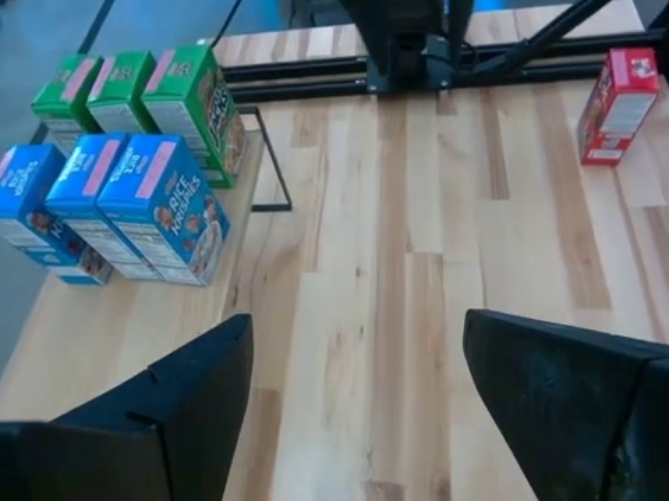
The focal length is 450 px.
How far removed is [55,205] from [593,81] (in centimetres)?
72.3

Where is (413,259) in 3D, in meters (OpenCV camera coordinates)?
(0.096, 0.011, 0.563)

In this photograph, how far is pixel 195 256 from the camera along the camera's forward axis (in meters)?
0.380

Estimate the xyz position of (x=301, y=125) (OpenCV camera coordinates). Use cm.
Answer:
(-5.3, -19.8, 71.6)

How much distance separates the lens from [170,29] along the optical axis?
8.032 ft

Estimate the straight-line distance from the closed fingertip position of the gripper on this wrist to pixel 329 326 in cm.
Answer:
42.6

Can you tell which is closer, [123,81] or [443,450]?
[123,81]

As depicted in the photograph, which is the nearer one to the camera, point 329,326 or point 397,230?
point 329,326

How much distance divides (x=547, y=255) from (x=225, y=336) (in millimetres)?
527

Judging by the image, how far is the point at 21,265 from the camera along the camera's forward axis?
171.3 cm

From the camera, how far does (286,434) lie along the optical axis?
1.550 feet

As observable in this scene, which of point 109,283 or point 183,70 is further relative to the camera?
point 109,283

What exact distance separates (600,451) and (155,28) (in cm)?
291.3

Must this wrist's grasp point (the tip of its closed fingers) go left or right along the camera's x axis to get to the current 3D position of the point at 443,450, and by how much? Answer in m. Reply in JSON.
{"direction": "right", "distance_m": 0.102}

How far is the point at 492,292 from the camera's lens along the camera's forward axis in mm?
526

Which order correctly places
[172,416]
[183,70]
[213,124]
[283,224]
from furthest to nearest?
1. [283,224]
2. [213,124]
3. [183,70]
4. [172,416]

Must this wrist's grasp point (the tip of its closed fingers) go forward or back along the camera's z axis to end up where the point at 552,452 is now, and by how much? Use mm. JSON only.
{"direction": "back", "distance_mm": 36}

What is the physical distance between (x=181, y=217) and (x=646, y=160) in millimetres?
581

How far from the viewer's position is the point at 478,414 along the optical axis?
0.460 meters

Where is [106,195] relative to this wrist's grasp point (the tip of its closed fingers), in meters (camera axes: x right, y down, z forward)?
(-0.170, -0.060, 0.209)

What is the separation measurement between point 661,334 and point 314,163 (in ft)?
1.538

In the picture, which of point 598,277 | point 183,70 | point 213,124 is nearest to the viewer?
point 183,70

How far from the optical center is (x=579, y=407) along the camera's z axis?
2.62 inches

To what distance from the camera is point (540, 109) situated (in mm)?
665

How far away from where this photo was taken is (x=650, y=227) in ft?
1.780

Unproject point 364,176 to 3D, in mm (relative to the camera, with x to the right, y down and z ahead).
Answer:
(41, -106, 644)

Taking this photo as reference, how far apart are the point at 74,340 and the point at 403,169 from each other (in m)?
0.456
